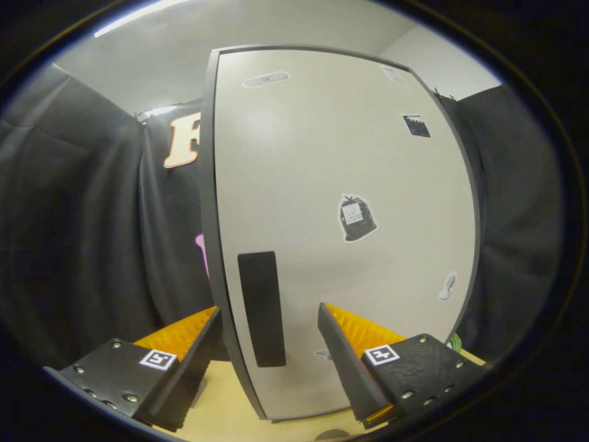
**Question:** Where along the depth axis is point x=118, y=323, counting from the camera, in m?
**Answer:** 0.393

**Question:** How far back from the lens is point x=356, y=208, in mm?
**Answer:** 193

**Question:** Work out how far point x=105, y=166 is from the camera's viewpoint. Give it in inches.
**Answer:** 18.1

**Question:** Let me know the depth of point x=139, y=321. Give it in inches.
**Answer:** 19.4

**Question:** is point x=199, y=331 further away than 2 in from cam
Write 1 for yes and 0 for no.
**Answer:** 1

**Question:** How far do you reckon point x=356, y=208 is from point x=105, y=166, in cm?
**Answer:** 81.4

